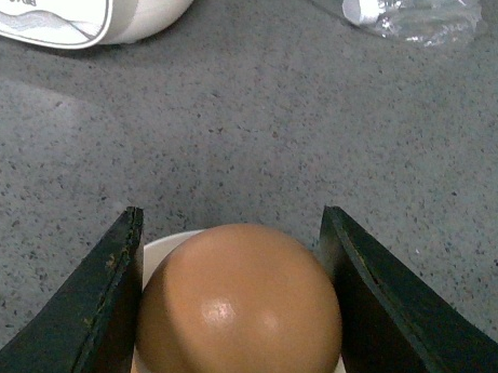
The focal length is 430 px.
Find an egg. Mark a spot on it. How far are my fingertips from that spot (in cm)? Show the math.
Where the fingertips would meet: pixel (221, 222), depth ≈ 10.0 cm
Egg: pixel (241, 303), depth ≈ 7.5 cm
Ahead = object depth − fingertip depth = 7.5 − 10.0 = -2.5 cm
Right of the fingertips ≈ 0.2 cm
Down from the fingertips ≈ 0.9 cm
Total distance = √(ahead² + right² + down²) = √((-2.5)² + 0.2² + 0.9²) = 2.7 cm
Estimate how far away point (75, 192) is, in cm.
24.3
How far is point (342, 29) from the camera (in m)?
0.357
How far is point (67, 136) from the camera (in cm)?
27.1
